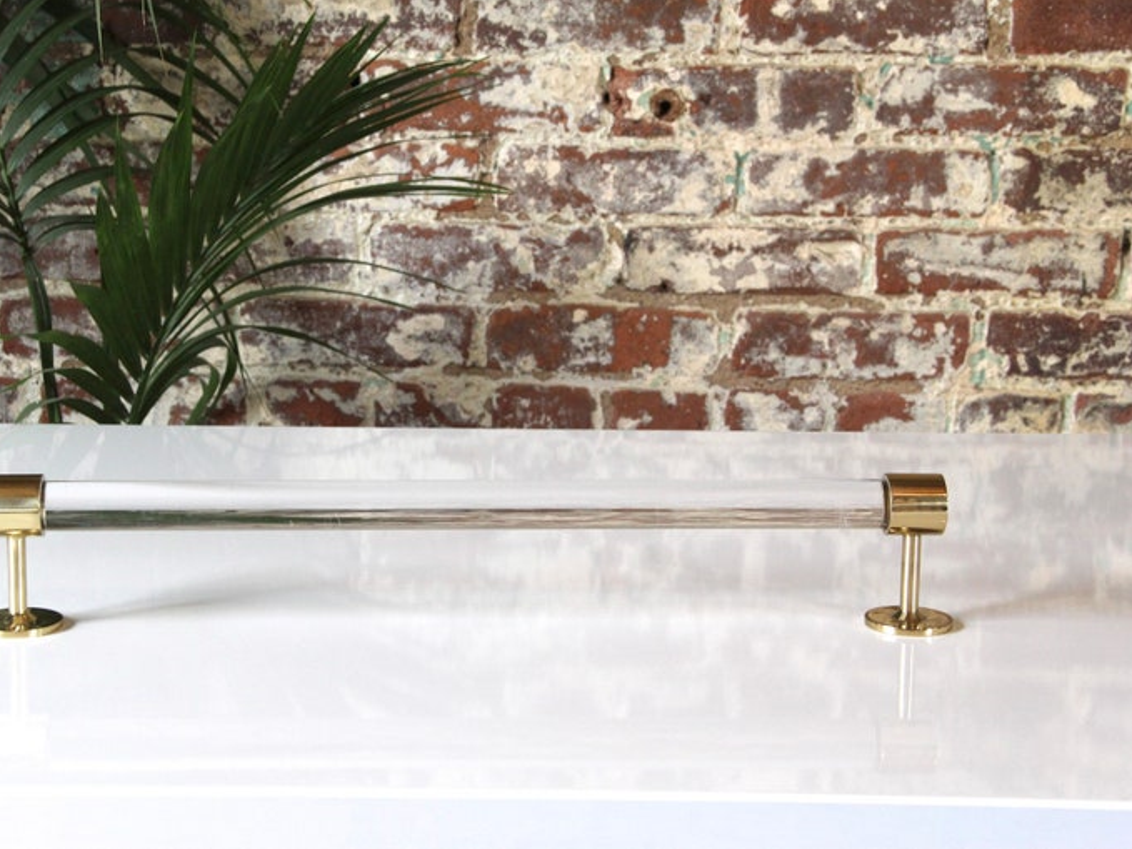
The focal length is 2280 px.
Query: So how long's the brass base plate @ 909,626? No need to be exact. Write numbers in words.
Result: two inches
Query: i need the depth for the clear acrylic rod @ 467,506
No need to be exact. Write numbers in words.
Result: forty-six inches
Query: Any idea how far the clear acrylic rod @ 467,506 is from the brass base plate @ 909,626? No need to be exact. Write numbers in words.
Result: nine inches
